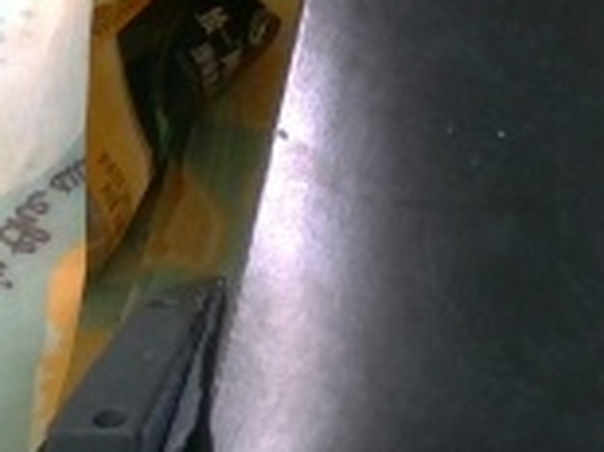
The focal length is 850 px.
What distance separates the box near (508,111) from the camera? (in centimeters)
about 9.8 cm
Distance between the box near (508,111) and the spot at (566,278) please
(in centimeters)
about 2.2 cm
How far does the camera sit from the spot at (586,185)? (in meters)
about 0.092 m
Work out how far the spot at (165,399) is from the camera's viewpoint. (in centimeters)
about 7.9 cm
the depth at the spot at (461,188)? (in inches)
about 3.7 in
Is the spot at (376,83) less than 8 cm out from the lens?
nope
